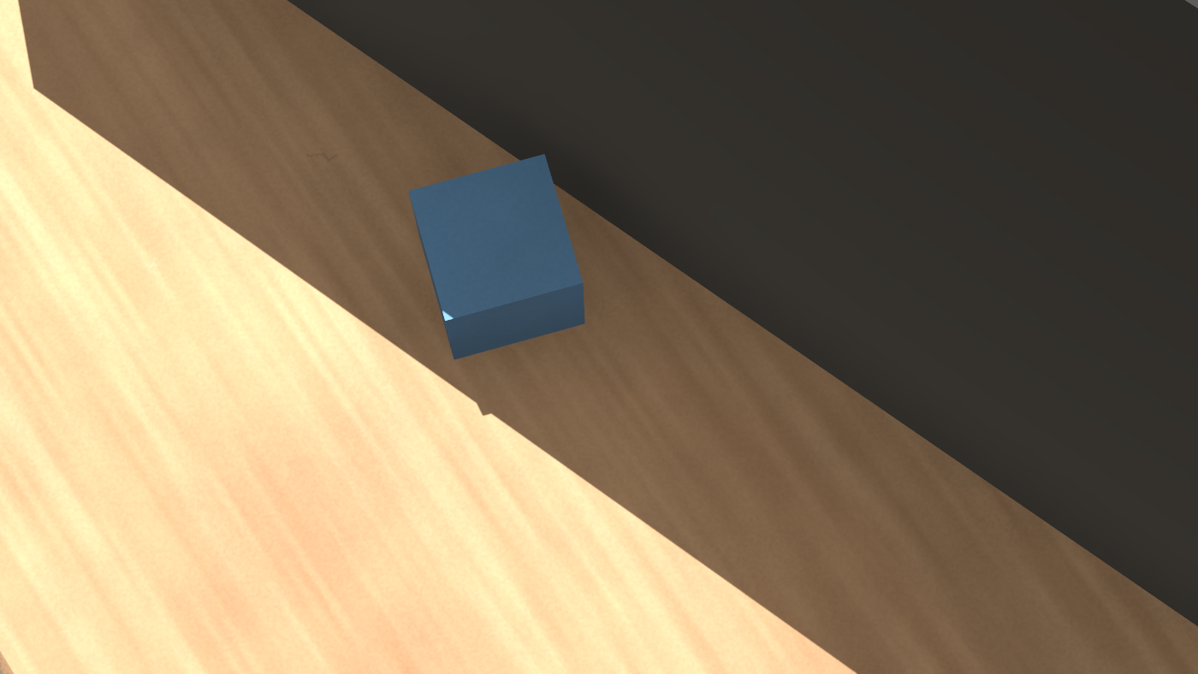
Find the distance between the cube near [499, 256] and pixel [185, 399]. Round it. Approximately 7cm
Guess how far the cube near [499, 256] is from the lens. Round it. Approximately 48cm
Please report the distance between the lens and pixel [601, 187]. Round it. Approximately 50cm
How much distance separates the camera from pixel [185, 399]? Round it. Approximately 50cm
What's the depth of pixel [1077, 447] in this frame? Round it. Approximately 44cm
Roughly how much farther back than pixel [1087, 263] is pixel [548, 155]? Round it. Approximately 13cm
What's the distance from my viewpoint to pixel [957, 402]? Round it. Approximately 47cm
